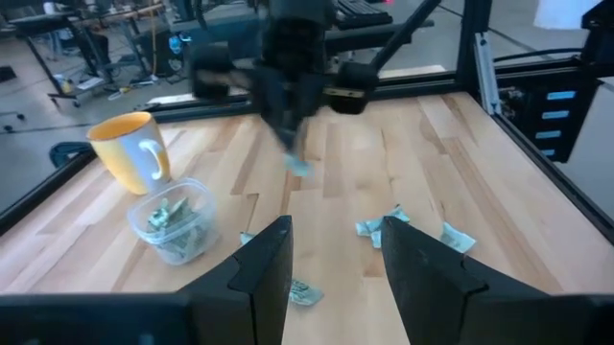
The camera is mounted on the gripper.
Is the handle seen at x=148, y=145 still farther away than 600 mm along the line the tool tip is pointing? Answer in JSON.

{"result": false}

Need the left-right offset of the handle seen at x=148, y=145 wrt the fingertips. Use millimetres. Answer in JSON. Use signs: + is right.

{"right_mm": -228}

